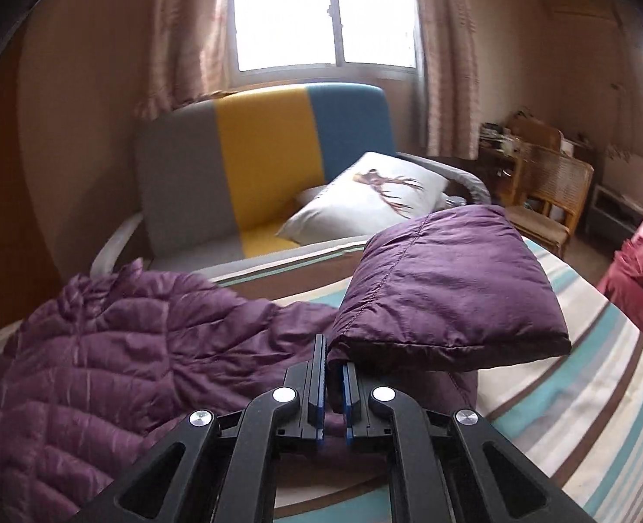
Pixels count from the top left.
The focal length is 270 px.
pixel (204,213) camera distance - 92 cm.
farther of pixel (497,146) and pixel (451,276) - Pixel (497,146).
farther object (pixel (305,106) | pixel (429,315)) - Pixel (305,106).
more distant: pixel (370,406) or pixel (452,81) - Pixel (452,81).
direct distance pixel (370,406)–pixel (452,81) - 158 cm.
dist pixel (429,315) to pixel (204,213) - 98 cm.
